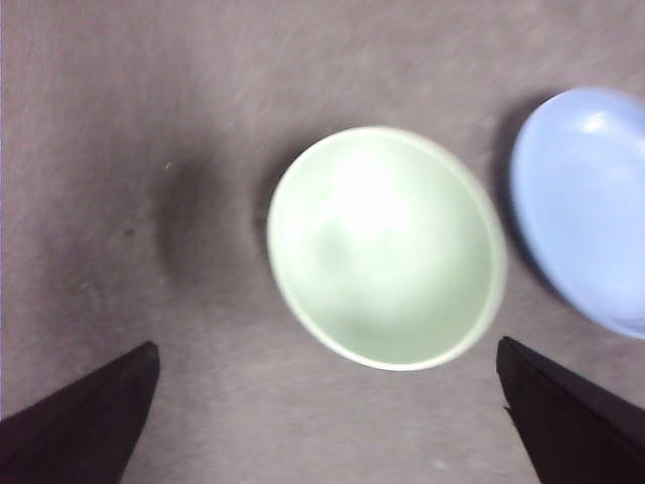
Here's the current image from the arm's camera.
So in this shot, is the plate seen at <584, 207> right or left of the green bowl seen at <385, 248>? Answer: Right.
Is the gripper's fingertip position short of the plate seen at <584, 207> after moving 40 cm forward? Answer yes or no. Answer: No.
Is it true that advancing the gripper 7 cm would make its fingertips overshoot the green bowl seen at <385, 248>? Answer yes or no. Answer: No.
